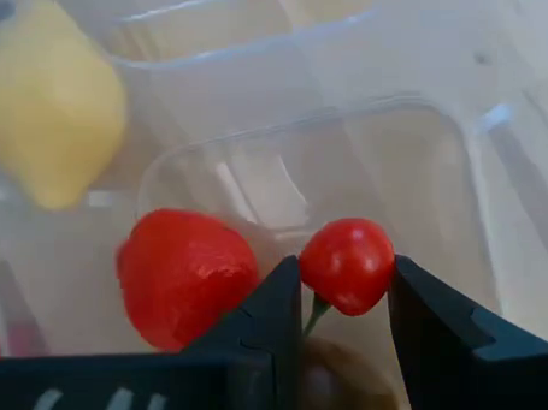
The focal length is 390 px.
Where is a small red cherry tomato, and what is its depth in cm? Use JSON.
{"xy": [346, 266], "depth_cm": 9.5}
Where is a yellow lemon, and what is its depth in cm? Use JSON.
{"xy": [42, 101], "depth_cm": 10.6}
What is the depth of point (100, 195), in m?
0.142
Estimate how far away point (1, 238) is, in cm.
14.5
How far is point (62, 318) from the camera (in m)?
0.144
